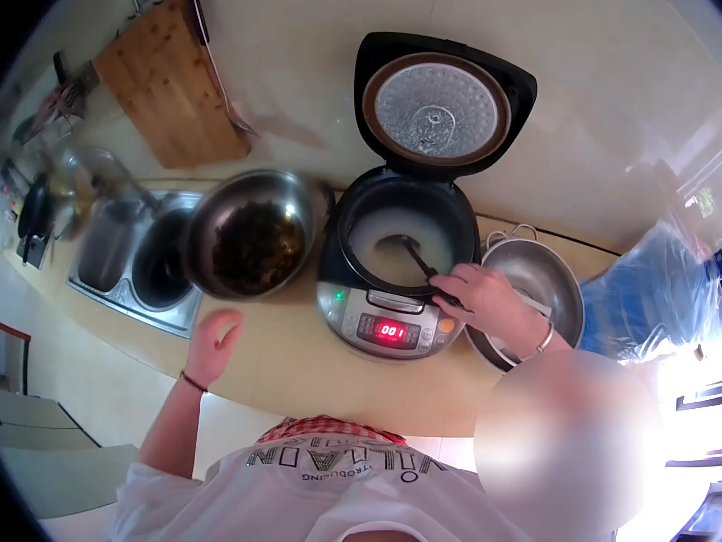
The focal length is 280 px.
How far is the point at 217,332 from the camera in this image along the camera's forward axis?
14.03 inches

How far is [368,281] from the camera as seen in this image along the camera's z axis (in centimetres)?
41.8

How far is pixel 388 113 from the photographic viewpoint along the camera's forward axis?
404 mm

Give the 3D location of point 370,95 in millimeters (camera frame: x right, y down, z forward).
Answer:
(10, -276, 376)

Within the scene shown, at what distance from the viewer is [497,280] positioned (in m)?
0.302

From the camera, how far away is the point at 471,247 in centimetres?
44.8

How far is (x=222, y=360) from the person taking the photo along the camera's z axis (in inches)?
13.60

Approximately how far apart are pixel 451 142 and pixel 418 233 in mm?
192

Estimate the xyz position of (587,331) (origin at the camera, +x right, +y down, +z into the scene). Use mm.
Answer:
(517, 140, 472)

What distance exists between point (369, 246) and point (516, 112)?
0.366 metres

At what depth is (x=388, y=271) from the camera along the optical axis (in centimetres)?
54.2

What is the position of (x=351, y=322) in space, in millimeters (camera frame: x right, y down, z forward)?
(-14, 72, 383)

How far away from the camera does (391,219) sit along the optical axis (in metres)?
0.532

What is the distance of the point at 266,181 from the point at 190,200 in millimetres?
242

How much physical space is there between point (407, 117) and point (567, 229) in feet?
1.997

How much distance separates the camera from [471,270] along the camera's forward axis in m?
0.325
